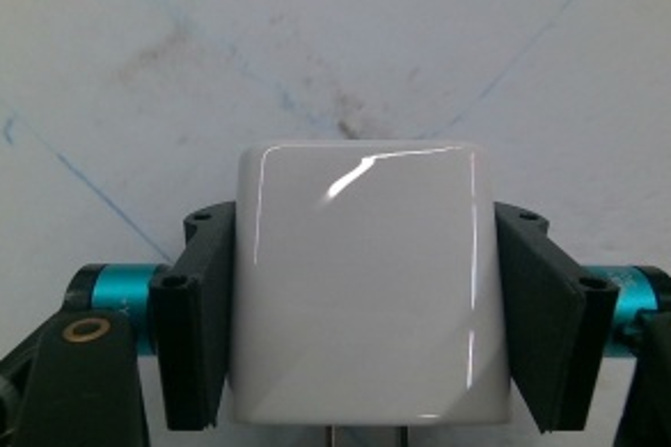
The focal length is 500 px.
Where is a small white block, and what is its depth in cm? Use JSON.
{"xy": [367, 326], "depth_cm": 8.6}
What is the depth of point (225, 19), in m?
0.150
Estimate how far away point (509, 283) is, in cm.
8.9
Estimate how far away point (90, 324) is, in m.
0.071
